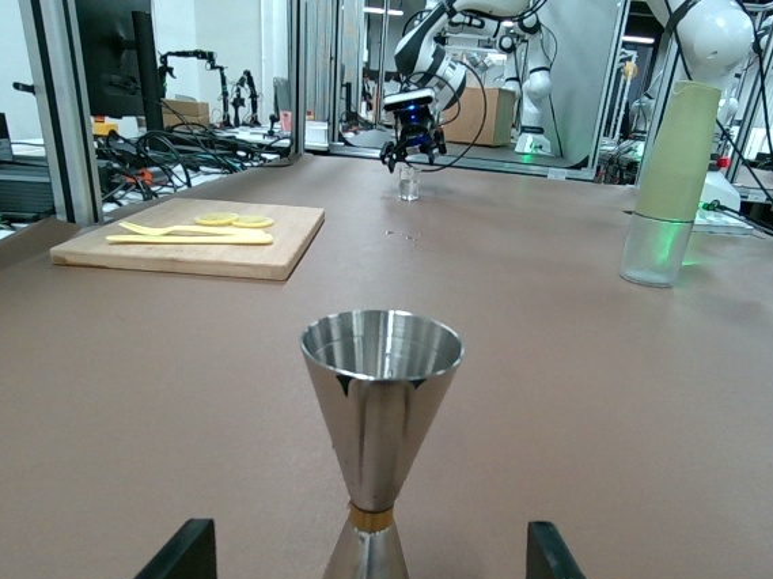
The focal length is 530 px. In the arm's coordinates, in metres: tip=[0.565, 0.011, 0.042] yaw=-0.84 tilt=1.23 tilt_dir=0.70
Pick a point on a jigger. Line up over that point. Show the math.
Jigger: pixel (378, 464)
Where the gripper would land: (374, 530)
Gap right in the picture ≈ 0.001 m
Gap up in the picture ≈ 0.001 m
Picture right, in the arm's axes = (cos(yaw), sin(yaw)) = (cos(-0.84), sin(-0.84)) = (0.667, -0.745)
Picture up, in the arm's axes = (-sin(yaw), cos(yaw)) = (0.745, 0.667)
Move = gap right × picture right + gap up × picture up = 0.001 × (0.667, -0.745) + 0.001 × (0.745, 0.667) = (0.001, 0.000) m
Goal = tip + move = (0.565, 0.011) + (0.001, 0.000) = (0.566, 0.011) m
Distance to move = √(0.001² + 0.000²) = 0.001 m
Already lined up (within 0.02 m)? 0.001 < 0.02, so yes
